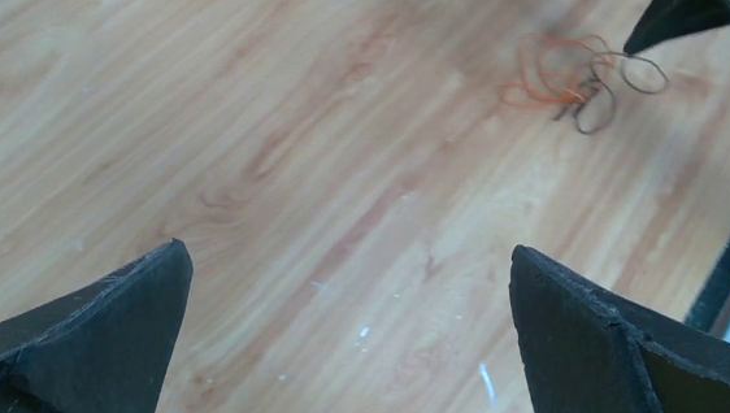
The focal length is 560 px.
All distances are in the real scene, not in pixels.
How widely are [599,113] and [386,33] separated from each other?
220 millimetres

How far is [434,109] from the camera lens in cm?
50.2

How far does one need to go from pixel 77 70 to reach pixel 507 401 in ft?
1.405

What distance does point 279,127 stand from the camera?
463 mm

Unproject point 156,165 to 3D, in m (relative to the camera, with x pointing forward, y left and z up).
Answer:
(0.430, 0.162, 0.032)

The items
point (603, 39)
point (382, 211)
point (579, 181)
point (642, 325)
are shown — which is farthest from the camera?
point (603, 39)

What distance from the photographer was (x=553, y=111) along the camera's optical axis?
53.2 centimetres

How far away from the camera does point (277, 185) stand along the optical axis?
44.9 centimetres

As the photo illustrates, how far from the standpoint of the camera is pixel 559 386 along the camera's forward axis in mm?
116

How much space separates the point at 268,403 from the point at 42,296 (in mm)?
176

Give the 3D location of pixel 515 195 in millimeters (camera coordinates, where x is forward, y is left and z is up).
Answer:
(498, -132, 10)

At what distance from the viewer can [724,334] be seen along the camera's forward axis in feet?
1.672

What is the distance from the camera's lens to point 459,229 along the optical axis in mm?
477

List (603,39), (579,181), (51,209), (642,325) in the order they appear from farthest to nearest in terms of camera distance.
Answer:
(603,39) → (579,181) → (51,209) → (642,325)

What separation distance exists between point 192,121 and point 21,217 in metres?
0.142

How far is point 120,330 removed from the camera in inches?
4.13

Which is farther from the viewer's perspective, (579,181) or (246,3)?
(579,181)

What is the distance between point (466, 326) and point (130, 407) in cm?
37.1

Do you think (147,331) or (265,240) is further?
(265,240)

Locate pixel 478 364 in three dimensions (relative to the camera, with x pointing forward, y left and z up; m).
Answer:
(0.449, -0.090, -0.125)

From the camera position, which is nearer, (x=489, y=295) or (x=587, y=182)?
(x=489, y=295)

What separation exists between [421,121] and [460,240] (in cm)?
11.0

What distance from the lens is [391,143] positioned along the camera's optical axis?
0.483 metres
